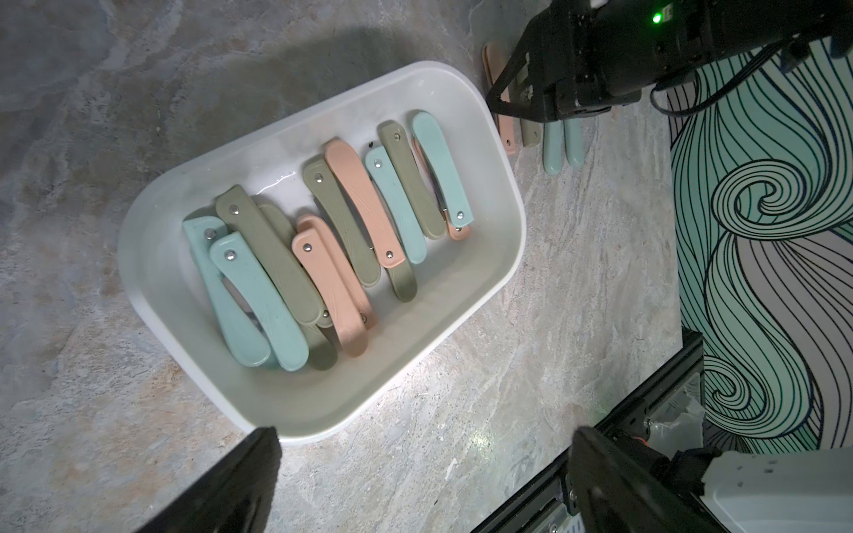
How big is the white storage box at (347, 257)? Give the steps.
Real size ≈ 24.6 cm
Edges: (161, 342), (514, 182)
Size in the image = √((514 − 161)² + (342 − 182)²) = 388 px
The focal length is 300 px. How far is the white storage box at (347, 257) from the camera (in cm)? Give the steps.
Depth = focal length × real size ÷ size in the image = 300 × 24.6 ÷ 388 = 19.0 cm
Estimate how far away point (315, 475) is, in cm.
24.9
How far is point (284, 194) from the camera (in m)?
0.222
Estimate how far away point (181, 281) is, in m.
0.186
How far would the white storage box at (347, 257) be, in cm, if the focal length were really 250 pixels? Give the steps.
Depth = focal length × real size ÷ size in the image = 250 × 24.6 ÷ 388 = 15.9 cm
